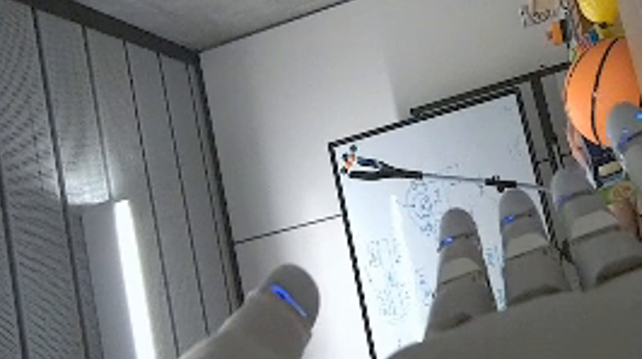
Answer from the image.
> I need to know which is nearer the camera, point (133, 54) or point (107, 287).
Point (107, 287).
> closest to cam between point (187, 345) and point (78, 203)?
Point (78, 203).
> depth of point (266, 186)
Use centimetres. A rough figure will do.
258 centimeters.
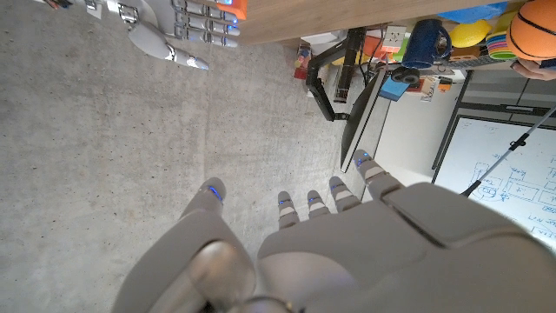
> I need to know which is nearer the camera, point (359, 134) or point (156, 223).
Point (359, 134).
> closest to cam between point (498, 199) and point (215, 81)?
Point (215, 81).
> depth of point (314, 143)
Use centimetres. A rough figure will do.
147 centimeters.
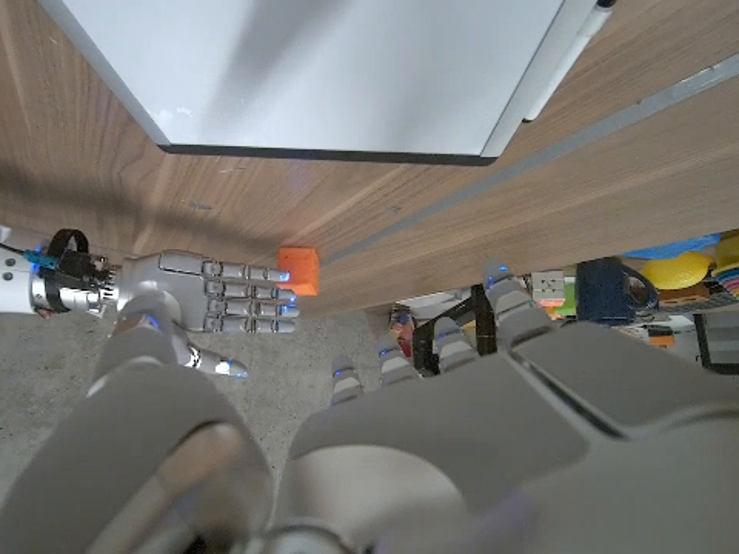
> I need to know which is nearer the camera, point (119, 208) or point (655, 251).
Point (119, 208).
> closest to cam between point (536, 205) and point (518, 106)?
Point (518, 106).
> depth of point (202, 53)
Use centimetres. A rough figure will do.
20 centimeters.
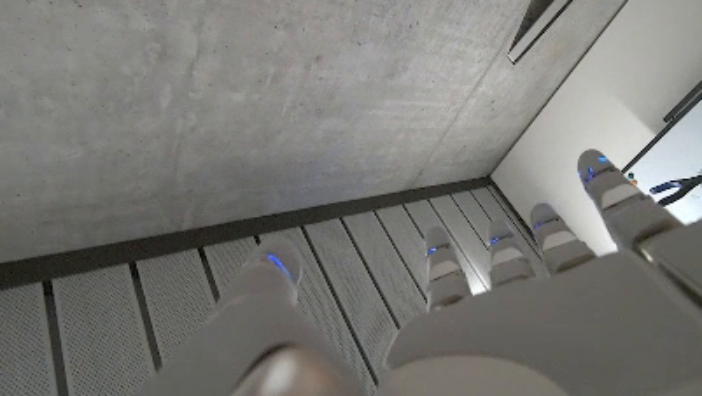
> I need to know which is nearer the camera, point (268, 151) or point (625, 107).
Point (268, 151).
> closest to cam between point (590, 76) and point (242, 116)?
Point (242, 116).
> depth of point (417, 200)
Use centimetres. A rough figure will do.
218 centimeters.
